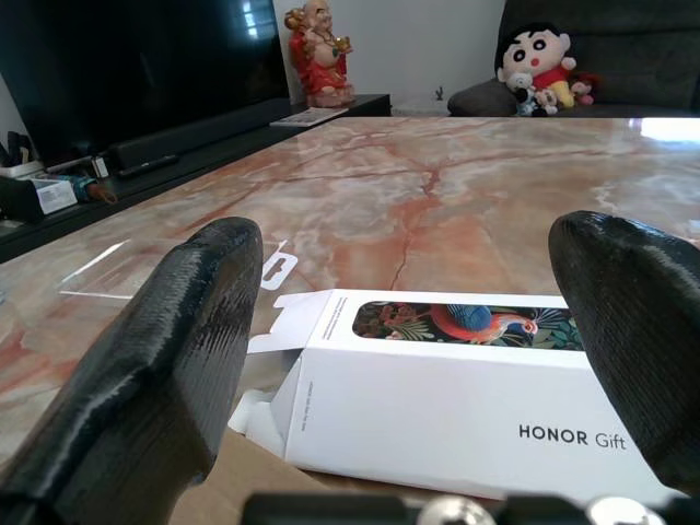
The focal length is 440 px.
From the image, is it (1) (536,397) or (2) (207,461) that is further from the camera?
(1) (536,397)

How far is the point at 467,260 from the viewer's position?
1.153 ft

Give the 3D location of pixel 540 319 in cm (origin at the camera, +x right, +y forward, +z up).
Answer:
(10.1, 22.8, -3.3)

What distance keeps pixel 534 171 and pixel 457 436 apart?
1.354ft

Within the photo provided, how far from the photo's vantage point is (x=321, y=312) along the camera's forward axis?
26.1 centimetres

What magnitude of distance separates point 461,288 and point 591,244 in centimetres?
24.0

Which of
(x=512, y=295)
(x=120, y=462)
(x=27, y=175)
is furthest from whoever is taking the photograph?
(x=27, y=175)

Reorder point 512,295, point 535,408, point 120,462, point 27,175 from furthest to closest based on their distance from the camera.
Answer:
1. point 27,175
2. point 512,295
3. point 535,408
4. point 120,462

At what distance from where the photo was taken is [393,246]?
0.39m

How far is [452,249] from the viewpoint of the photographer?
37.0 centimetres

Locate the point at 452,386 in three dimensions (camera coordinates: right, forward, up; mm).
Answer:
(48, 201, -60)

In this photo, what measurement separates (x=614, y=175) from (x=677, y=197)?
7.6 cm

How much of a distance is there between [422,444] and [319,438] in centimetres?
4.6

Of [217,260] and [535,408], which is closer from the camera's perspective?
[217,260]

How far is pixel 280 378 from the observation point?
25.6cm

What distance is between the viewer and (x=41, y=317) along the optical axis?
357 mm

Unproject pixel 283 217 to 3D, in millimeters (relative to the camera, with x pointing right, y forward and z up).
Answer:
(-68, 479, 42)

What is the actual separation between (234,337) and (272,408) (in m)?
0.15

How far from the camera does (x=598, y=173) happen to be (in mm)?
489

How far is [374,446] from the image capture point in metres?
0.19

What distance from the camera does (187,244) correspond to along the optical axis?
0.08m

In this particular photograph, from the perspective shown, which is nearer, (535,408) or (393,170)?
(535,408)

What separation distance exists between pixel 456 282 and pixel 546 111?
165.3cm
